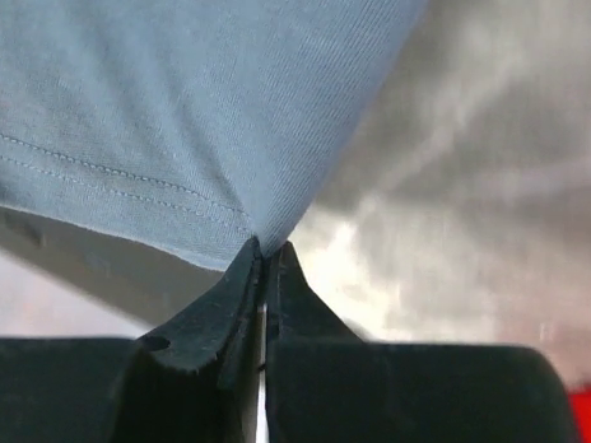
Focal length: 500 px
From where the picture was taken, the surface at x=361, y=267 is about 21cm away.
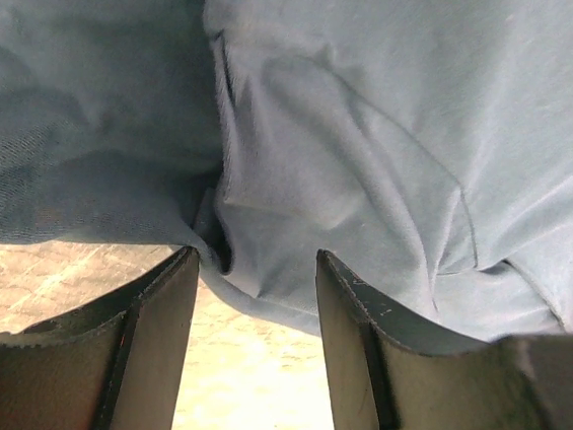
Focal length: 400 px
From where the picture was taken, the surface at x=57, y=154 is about 13cm away.
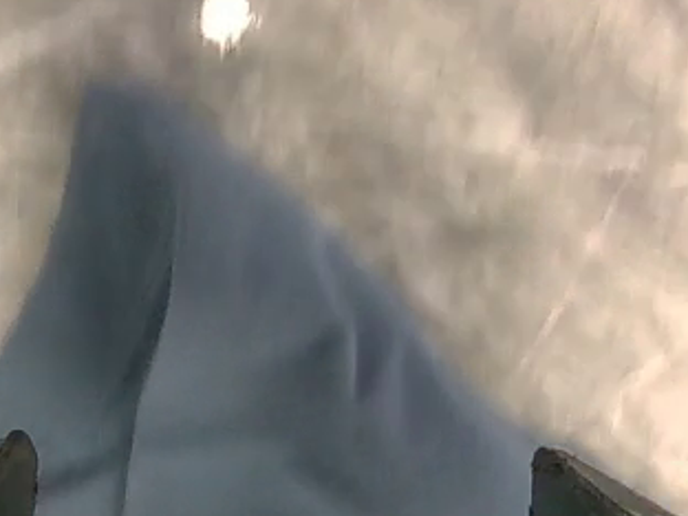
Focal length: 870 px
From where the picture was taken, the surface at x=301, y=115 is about 19cm away.
